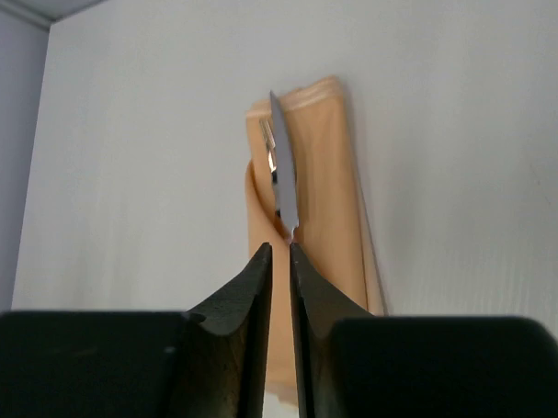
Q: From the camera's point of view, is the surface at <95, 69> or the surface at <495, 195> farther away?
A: The surface at <95, 69>.
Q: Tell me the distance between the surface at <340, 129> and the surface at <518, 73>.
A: About 12.1 cm.
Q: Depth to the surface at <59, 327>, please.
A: About 3.3 cm.
